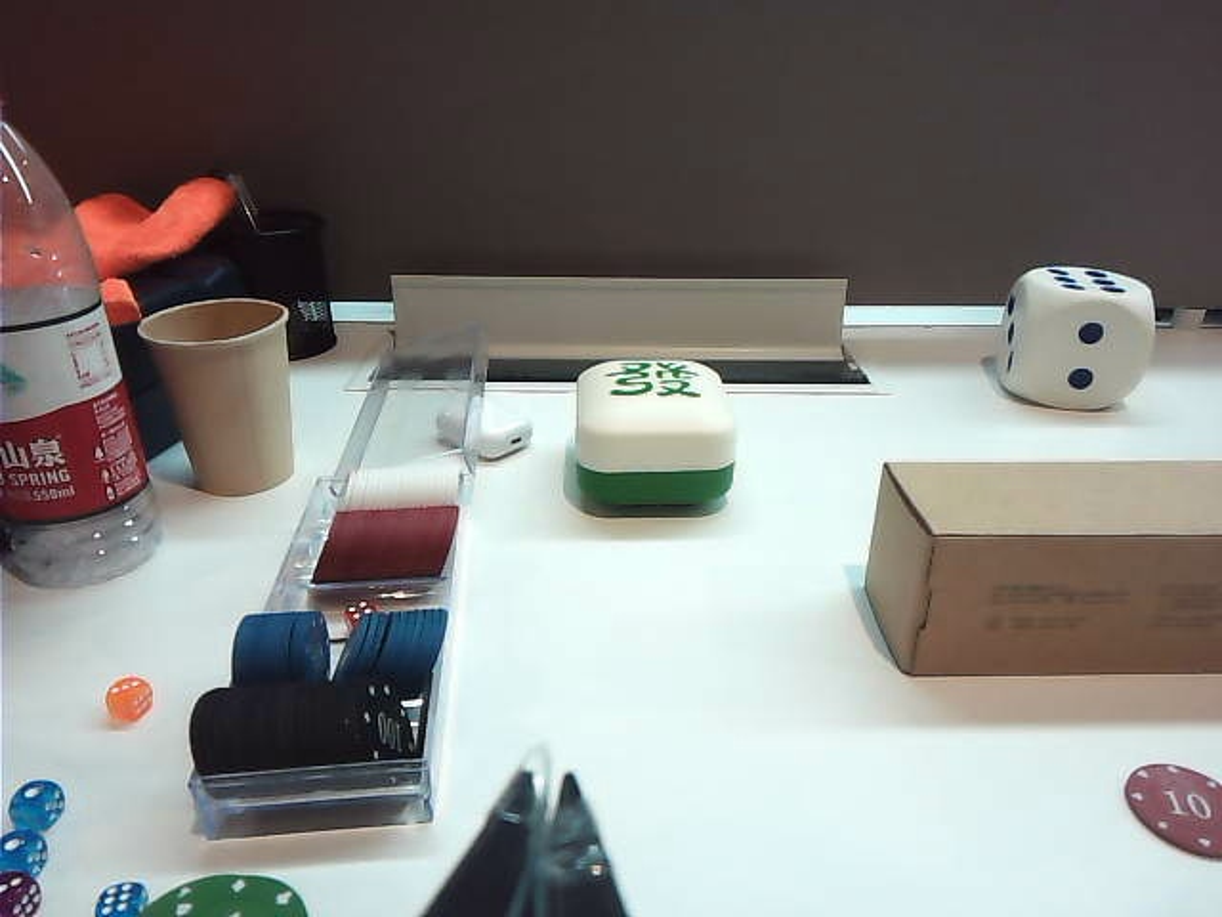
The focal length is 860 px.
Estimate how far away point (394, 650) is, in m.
0.320
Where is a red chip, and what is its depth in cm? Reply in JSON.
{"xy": [1177, 809], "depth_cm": 29.8}
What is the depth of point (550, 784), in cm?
30.8
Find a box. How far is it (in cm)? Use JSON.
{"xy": [1051, 564], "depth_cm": 33.8}
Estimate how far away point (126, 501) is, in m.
0.409
